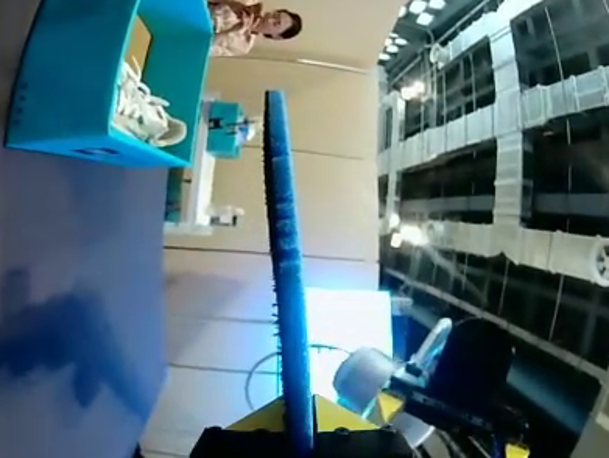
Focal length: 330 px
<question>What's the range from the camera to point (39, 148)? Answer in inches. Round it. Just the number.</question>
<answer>11</answer>
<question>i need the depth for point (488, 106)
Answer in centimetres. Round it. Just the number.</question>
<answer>395</answer>
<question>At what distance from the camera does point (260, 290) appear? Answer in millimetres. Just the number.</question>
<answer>2180</answer>
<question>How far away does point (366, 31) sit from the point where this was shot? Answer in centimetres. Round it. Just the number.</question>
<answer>224</answer>
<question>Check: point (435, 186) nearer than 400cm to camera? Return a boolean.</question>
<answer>false</answer>
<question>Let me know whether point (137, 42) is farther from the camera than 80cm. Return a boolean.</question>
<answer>false</answer>
